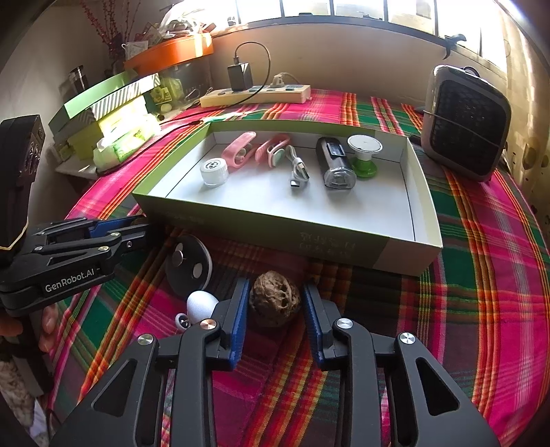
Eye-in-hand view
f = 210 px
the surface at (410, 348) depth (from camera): 5.7 centimeters
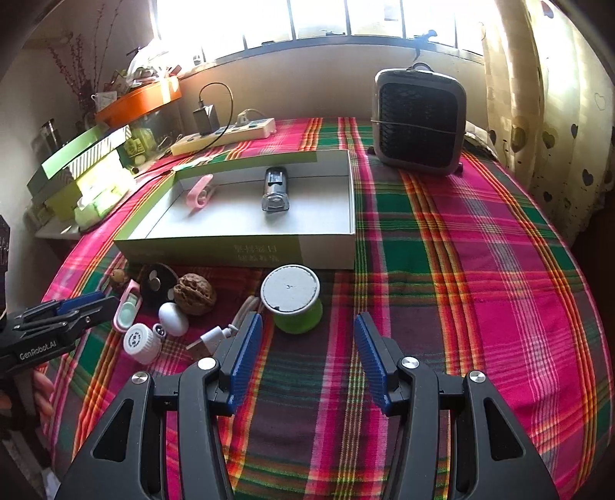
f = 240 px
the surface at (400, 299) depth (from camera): 15.2 centimeters
